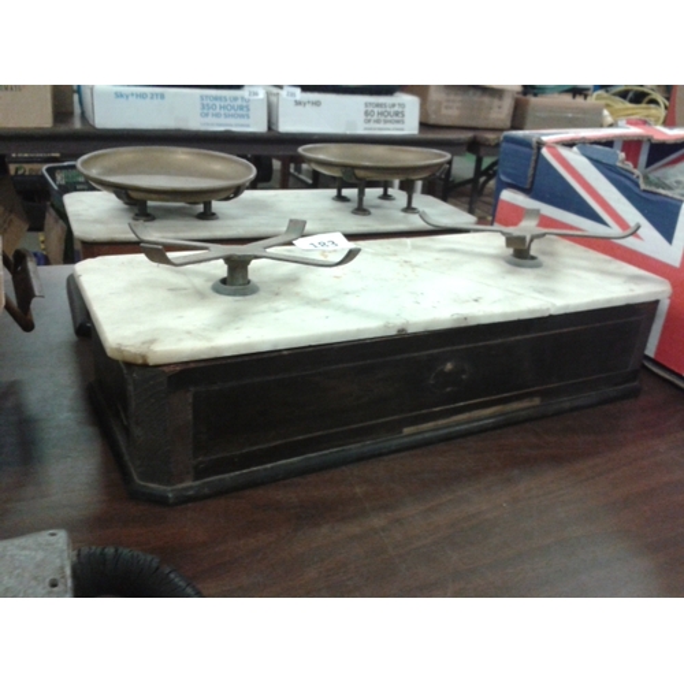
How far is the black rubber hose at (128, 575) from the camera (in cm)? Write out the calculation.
Opposite edges: (72, 592), (199, 592)
Real size ≈ 10.8 cm
Size in pixels = 199 - 72 = 127 px
Focal length ≈ 680 px
Distance = focal length * real size / size in pixels = 680 * 10.8 / 127 = 57.8 cm
